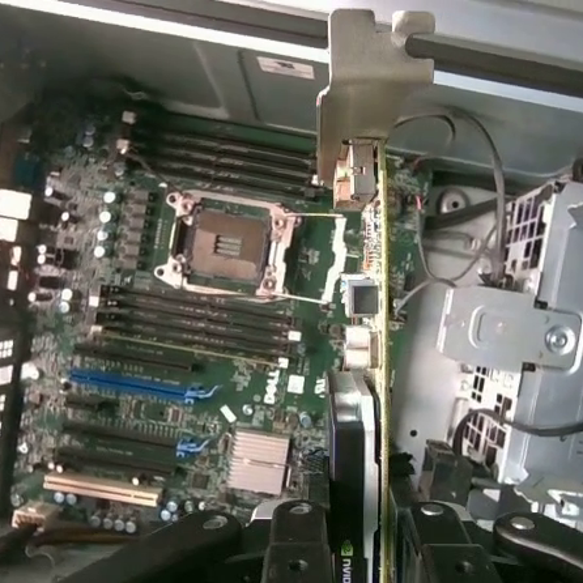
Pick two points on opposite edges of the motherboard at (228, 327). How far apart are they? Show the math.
Actual size ≈ 28.5 cm
Edge pixels: (28, 307), (401, 346)
Size in pixels = √((401 − 28)² + (346 − 307)²) = 375 px
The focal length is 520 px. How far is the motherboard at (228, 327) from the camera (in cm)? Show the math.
Distance from the camera = focal length × actual size ÷ size in pixels = 520 × 28.5 ÷ 375 = 39.5 cm
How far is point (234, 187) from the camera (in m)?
0.39
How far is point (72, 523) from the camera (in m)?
0.39
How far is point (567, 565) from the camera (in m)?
0.09
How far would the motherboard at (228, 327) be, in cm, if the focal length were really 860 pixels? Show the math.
Distance from the camera = focal length × actual size ÷ size in pixels = 860 × 28.5 ÷ 375 = 65.4 cm
